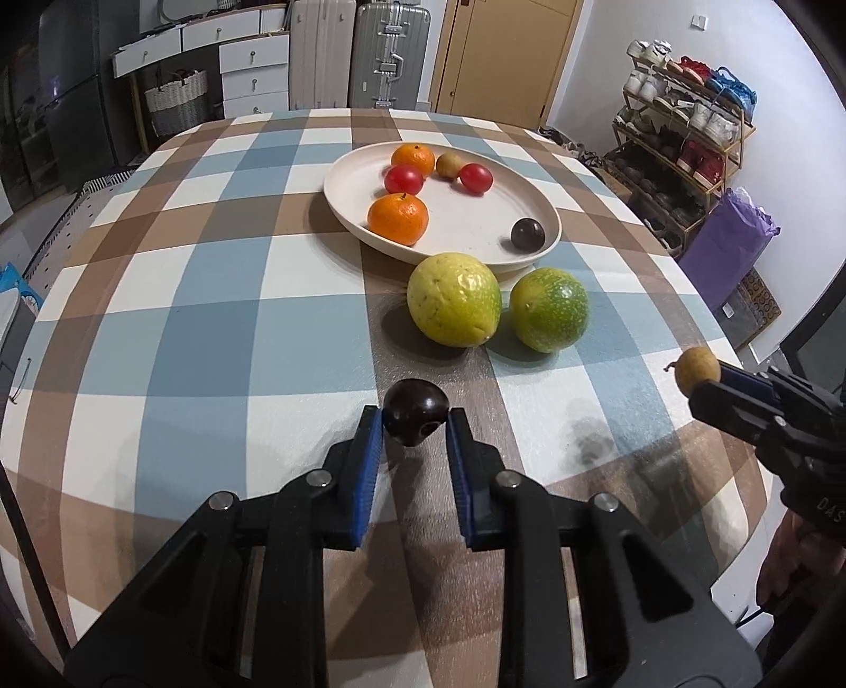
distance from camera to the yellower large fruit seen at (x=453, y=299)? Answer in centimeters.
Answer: 14.9 centimeters
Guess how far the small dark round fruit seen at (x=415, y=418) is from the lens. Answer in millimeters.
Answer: 117 millimeters
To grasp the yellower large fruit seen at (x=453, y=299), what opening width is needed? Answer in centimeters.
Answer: 4.7 centimeters
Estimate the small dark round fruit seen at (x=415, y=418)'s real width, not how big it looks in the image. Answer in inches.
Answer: 1.0 inches
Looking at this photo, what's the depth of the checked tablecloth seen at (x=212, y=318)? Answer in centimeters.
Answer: 17.0 centimeters
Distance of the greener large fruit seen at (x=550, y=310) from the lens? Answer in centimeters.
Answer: 15.7 centimeters
